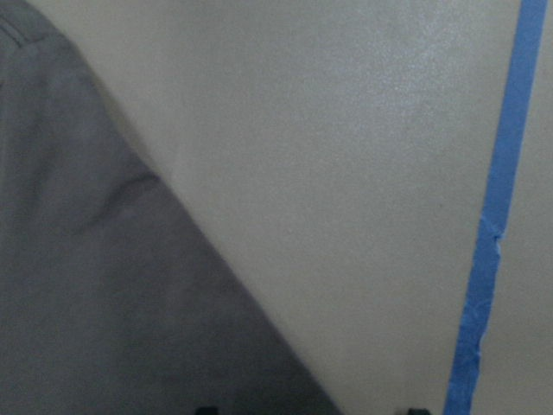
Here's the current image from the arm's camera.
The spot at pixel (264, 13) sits 16.4 cm from the camera.
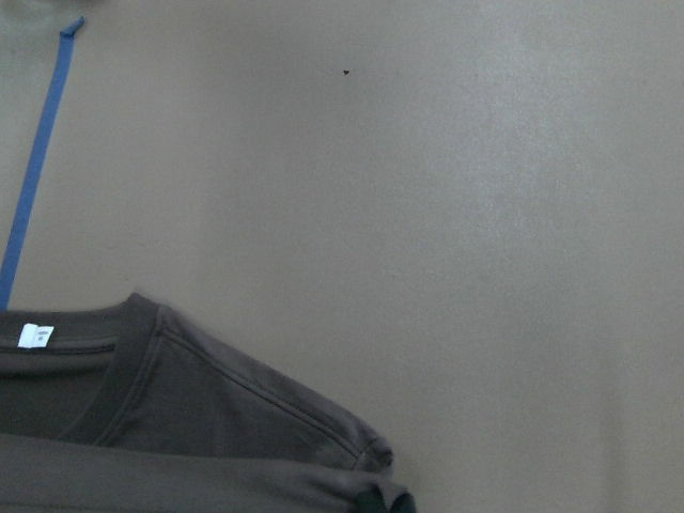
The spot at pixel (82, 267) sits 28.6 cm from the camera.
